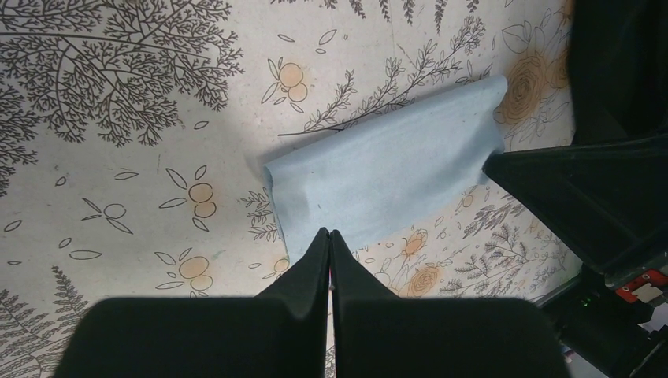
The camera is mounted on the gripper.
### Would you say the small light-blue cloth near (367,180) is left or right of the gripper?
right

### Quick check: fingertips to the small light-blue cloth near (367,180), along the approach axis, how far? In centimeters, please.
~3.7 cm

